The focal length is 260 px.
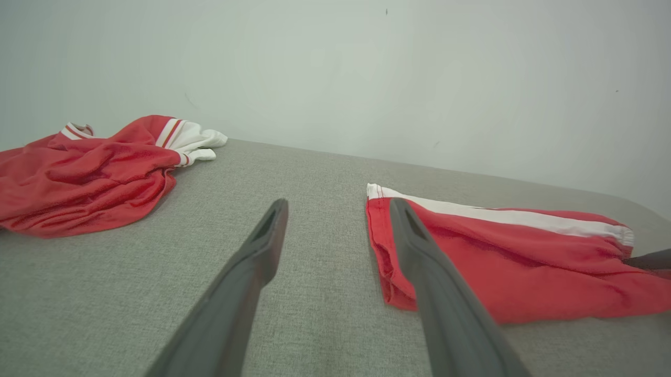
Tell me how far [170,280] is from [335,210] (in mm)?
168

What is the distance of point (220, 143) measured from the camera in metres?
0.41

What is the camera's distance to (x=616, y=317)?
22.4 centimetres

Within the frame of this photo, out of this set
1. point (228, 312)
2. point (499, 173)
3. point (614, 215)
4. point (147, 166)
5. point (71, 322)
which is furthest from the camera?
point (499, 173)

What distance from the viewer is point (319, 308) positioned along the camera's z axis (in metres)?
0.19

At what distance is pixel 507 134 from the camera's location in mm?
606

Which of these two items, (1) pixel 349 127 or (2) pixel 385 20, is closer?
(2) pixel 385 20

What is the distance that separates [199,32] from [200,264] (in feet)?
1.70

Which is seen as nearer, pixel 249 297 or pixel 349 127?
pixel 249 297

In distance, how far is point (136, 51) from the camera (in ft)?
1.70

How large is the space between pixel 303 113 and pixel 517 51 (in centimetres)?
47.5

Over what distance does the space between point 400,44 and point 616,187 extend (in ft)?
2.39

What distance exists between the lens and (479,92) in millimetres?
561

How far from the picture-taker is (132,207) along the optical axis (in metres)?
0.25

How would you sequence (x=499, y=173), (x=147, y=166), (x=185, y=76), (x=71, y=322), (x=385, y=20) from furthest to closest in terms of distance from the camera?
1. (x=499, y=173)
2. (x=185, y=76)
3. (x=385, y=20)
4. (x=147, y=166)
5. (x=71, y=322)

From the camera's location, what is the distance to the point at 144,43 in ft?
1.68

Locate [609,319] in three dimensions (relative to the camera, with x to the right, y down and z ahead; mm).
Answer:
(251, 112, 221)

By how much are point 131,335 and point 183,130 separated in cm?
28.9

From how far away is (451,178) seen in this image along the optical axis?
1.404ft

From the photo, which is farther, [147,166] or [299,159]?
[299,159]

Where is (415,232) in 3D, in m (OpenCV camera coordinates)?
(0.028, 0.012, 0.090)

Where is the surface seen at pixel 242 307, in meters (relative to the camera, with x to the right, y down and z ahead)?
(-0.024, 0.028, 0.065)

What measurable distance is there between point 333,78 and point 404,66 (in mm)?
154
